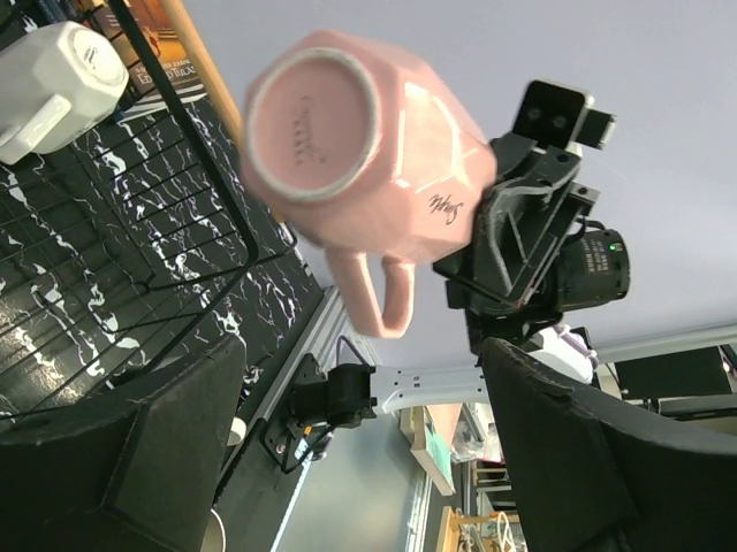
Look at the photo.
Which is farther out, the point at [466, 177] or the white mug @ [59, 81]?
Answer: The white mug @ [59, 81]
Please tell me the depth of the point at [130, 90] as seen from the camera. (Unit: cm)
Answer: Around 53.3 centimetres
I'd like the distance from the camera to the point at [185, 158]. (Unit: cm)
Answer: Around 65.0 centimetres
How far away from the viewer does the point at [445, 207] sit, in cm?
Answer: Around 16.6 centimetres
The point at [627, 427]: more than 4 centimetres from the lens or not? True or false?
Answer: True
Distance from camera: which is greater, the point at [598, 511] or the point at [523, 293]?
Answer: The point at [523, 293]
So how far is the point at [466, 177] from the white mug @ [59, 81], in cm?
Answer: Around 37.1 centimetres
